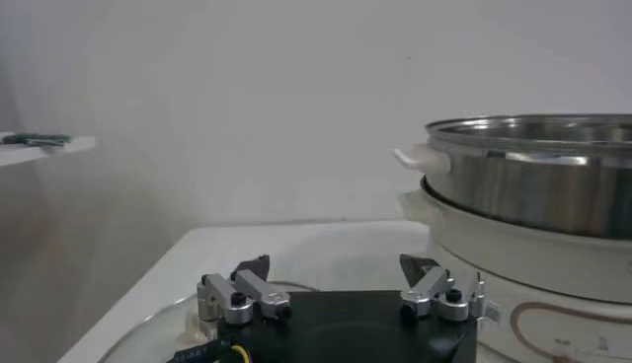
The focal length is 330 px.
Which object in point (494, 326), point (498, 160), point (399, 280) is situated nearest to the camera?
point (498, 160)

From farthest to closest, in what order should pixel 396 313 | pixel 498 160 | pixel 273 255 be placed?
pixel 273 255 > pixel 498 160 > pixel 396 313

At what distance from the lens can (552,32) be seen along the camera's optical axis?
0.586m

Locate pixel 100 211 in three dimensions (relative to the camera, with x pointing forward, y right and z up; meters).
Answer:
(0.674, -0.459, -0.056)

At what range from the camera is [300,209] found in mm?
674

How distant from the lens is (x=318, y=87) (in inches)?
24.06

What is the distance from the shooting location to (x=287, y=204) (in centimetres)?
67.2

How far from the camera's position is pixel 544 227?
25.8 cm

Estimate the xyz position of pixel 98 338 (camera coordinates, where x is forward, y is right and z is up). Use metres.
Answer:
(0.372, -0.256, -0.179)

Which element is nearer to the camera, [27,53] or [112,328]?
[112,328]

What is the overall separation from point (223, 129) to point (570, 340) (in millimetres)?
586

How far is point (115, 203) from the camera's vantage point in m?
0.669

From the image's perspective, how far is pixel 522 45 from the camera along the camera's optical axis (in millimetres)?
593

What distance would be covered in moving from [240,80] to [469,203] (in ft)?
1.543

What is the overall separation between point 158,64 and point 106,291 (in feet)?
1.685

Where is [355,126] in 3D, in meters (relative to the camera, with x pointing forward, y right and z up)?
(0.631, 0.070, 0.112)

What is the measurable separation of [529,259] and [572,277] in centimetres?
3.1

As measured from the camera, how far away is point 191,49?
0.591m

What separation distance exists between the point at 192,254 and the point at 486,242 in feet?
1.536

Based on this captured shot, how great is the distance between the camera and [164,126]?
62.8 centimetres

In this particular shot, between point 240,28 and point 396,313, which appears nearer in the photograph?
point 396,313

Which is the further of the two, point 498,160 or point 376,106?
point 376,106

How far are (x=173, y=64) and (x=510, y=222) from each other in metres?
0.597
